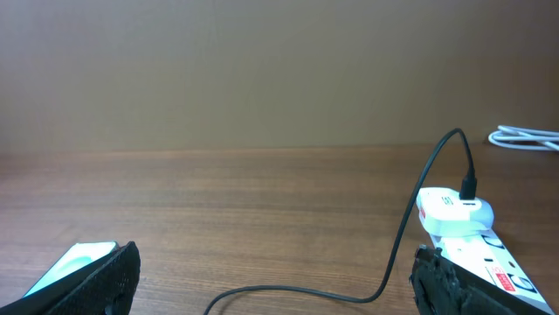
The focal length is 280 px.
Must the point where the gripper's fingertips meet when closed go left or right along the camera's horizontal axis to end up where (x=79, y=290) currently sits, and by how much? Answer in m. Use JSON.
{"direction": "left", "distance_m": 0.047}

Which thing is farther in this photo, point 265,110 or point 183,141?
point 183,141

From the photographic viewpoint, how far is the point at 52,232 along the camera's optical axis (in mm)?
432

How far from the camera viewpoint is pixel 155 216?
44.3cm

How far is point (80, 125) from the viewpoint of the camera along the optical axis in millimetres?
700

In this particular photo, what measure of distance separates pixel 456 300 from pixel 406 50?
21.15 inches

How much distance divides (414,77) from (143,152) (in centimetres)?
62.0

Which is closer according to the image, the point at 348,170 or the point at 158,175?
the point at 348,170

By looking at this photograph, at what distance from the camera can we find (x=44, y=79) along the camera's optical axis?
65.8 cm

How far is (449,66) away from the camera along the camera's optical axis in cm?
51.8

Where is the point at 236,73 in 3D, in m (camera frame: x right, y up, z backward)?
(-0.084, 0.172, -0.583)

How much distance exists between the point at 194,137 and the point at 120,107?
0.185 meters

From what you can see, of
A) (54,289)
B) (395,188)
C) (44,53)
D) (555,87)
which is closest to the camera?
(54,289)

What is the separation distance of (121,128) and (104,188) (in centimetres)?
19.6

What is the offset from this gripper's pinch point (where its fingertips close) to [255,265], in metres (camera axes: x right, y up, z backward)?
(-0.025, -0.093, -0.239)

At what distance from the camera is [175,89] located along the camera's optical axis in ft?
2.031

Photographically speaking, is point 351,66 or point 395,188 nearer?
point 395,188

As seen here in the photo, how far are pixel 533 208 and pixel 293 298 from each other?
1.147 ft

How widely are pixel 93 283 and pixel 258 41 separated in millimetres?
542

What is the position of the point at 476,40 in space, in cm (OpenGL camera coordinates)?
(35.2, 20.4, -49.4)

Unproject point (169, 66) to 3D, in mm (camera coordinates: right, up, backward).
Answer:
(-227, 190, -599)

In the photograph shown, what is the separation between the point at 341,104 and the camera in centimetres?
57.9

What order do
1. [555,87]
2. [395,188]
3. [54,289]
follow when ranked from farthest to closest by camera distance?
[555,87]
[395,188]
[54,289]

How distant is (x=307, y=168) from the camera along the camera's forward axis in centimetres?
53.8

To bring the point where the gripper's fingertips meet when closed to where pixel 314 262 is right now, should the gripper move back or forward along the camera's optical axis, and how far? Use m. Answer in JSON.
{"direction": "forward", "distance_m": 0.235}

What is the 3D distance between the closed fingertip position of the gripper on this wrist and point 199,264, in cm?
28.3

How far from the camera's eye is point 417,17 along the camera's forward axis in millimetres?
492
